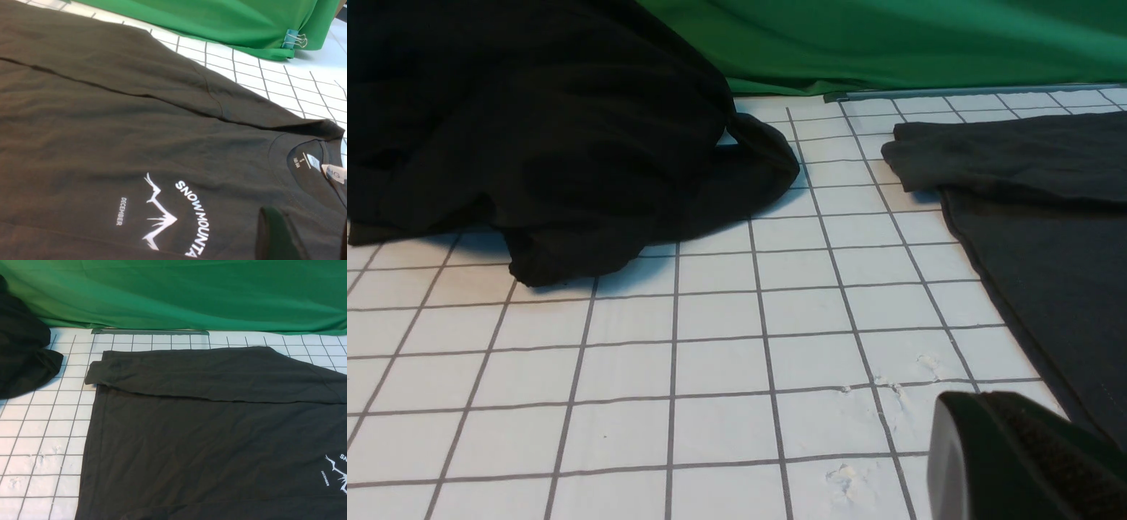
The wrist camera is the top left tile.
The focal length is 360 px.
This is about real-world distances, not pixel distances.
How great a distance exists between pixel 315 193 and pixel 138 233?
203 mm

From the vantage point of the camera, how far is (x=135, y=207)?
0.300 metres

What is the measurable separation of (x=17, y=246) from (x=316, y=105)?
18.78 inches

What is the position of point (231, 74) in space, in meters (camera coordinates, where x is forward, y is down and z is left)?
(0.586, -0.091, -0.095)

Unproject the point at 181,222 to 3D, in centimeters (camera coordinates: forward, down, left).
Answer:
(30.0, 7.8, -0.7)

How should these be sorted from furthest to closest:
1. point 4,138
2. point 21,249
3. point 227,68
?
point 227,68, point 4,138, point 21,249

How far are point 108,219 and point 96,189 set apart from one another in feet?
0.111

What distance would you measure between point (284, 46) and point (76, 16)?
0.374m

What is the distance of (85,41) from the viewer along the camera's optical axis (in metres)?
0.529

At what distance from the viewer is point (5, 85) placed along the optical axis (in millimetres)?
395

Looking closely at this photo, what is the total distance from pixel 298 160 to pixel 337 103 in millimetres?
226

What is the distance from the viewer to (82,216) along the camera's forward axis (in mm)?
280

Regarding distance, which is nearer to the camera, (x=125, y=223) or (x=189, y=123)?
(x=125, y=223)

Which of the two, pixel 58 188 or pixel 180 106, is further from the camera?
pixel 180 106

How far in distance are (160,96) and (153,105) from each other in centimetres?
2.7

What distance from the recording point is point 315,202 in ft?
1.194

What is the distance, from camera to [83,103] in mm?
405

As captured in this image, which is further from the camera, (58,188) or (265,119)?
(265,119)

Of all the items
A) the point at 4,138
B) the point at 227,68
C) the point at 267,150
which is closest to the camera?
the point at 4,138

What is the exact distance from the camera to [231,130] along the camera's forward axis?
1.451 feet

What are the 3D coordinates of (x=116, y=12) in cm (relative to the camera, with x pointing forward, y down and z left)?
(66.1, -21.3, 10.2)

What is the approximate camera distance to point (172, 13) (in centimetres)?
66.0

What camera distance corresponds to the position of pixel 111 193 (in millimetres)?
306
